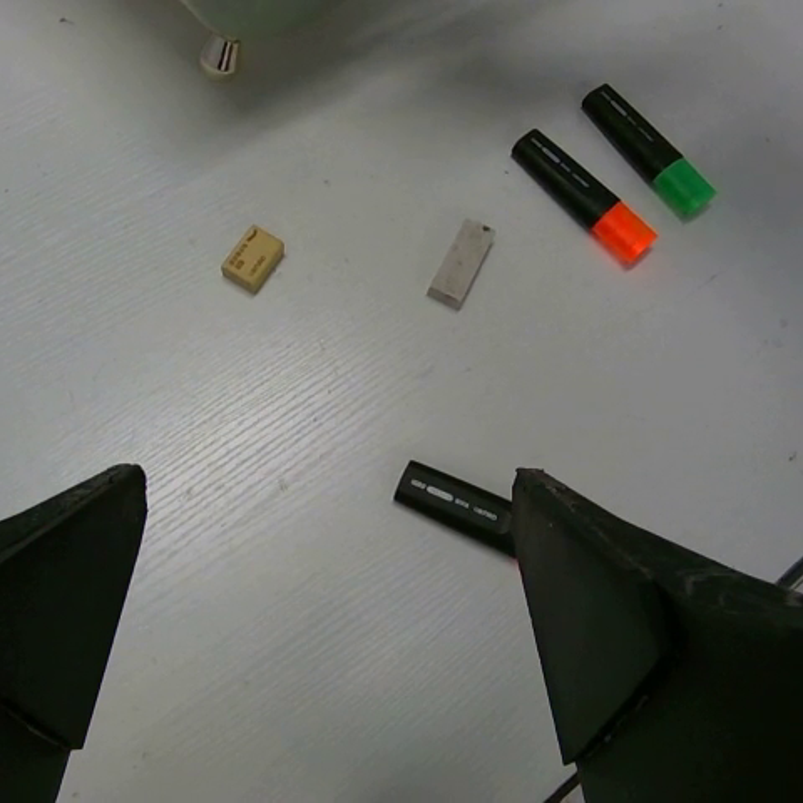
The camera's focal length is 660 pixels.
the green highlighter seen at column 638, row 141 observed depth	0.424 meters.
